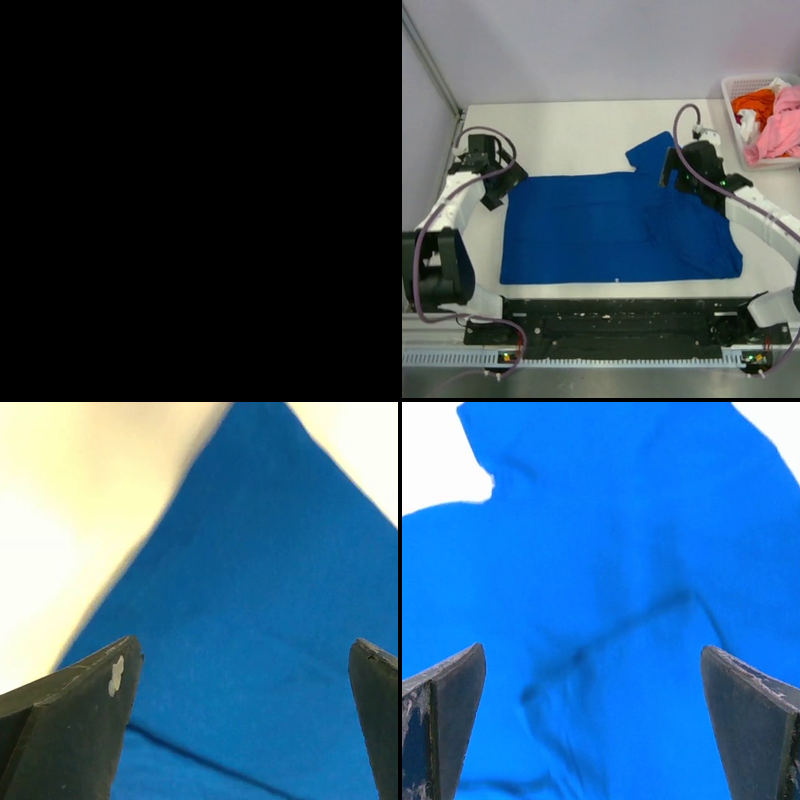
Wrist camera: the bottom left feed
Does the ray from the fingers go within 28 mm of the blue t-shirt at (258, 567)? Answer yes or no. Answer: No.
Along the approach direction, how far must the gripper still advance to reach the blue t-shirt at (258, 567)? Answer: Still 88 mm.
